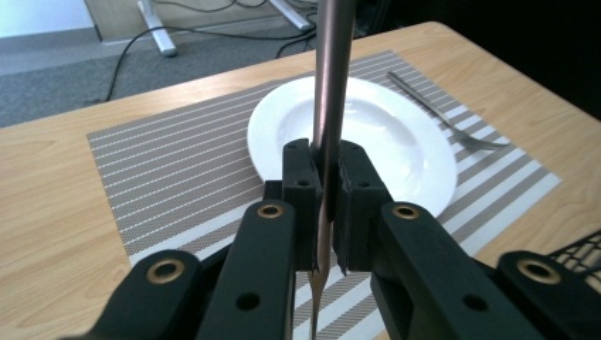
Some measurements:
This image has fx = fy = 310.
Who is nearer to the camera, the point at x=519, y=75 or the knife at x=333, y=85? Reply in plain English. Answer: The knife at x=333, y=85, by the look of it.
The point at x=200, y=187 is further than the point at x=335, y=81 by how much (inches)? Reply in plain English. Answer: The point at x=200, y=187 sits 8 inches further back.
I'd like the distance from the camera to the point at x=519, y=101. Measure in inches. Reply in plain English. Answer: Its depth is about 18 inches.
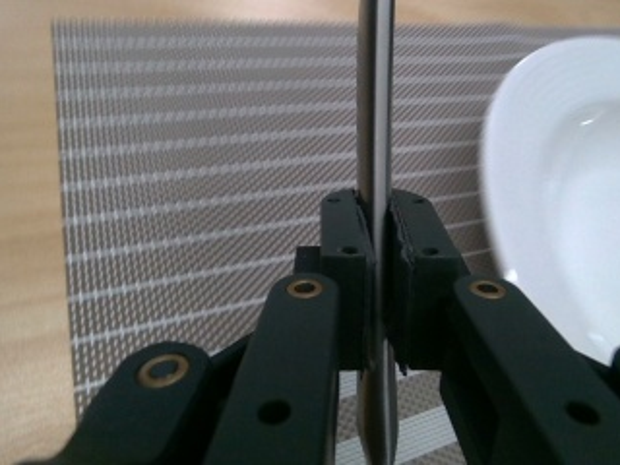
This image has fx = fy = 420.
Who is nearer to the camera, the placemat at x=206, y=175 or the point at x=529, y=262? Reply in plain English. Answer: The point at x=529, y=262, by the look of it.
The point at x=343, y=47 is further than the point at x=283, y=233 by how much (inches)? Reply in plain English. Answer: The point at x=343, y=47 sits 2 inches further back.
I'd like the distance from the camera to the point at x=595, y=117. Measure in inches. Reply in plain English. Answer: Its depth is about 7 inches.
